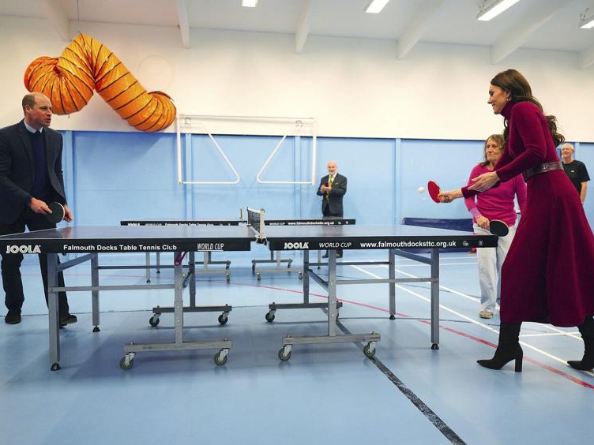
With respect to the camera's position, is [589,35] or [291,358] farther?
[589,35]

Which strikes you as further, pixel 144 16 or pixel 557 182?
pixel 144 16

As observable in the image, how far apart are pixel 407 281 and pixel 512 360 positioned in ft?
2.80

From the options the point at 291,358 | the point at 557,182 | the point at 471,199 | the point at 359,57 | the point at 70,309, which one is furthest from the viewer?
the point at 359,57

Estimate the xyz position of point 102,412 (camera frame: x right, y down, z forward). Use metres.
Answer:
(-0.93, 0.91, 2.17)

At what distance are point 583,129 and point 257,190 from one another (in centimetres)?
753

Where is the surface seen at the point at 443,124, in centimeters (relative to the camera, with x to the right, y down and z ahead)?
(319, -213, 952)

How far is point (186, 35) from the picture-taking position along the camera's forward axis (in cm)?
844

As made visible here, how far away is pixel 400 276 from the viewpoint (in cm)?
644

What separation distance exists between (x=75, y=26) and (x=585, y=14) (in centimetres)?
978

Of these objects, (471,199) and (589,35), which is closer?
(471,199)

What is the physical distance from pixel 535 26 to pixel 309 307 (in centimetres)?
765

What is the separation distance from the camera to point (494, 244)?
2.76m

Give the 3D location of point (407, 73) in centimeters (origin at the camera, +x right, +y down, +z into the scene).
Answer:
(235, -317, 938)

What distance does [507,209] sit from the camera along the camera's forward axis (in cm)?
379

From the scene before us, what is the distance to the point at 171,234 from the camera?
2.78 m

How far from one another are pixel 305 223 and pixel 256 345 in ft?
8.36

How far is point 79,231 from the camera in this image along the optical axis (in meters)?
3.17

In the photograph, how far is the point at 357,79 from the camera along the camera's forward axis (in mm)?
9254

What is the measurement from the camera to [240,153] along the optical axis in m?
9.03

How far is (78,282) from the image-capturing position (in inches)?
246

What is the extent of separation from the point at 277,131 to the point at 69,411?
24.4 ft

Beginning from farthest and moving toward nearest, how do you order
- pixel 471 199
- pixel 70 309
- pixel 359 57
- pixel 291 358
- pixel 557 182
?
pixel 359 57, pixel 70 309, pixel 471 199, pixel 291 358, pixel 557 182
